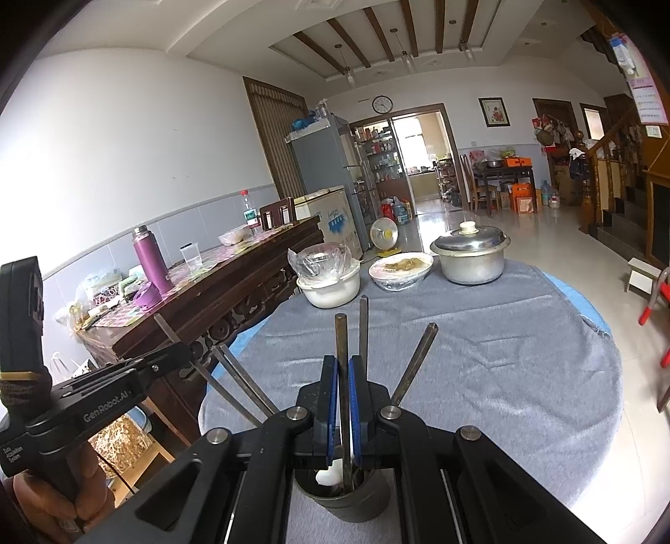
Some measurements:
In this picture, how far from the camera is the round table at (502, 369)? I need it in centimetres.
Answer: Roughly 33.5 cm.
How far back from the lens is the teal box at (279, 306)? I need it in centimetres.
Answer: No teal box in view, so I can't say.
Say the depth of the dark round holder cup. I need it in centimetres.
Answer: Approximately 16.8 cm.
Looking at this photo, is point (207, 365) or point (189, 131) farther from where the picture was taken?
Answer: Point (189, 131), I'd say.
